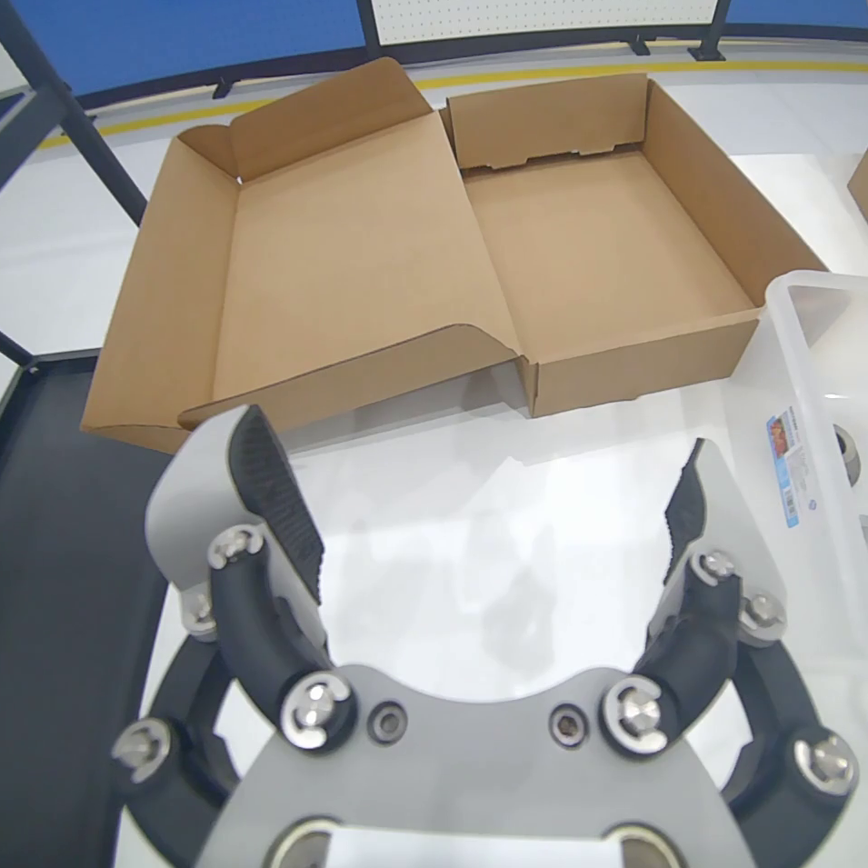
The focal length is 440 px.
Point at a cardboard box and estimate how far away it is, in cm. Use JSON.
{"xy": [321, 261], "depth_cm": 31.8}
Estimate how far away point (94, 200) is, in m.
1.20
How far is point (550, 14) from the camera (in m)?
1.40
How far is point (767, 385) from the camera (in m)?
0.23
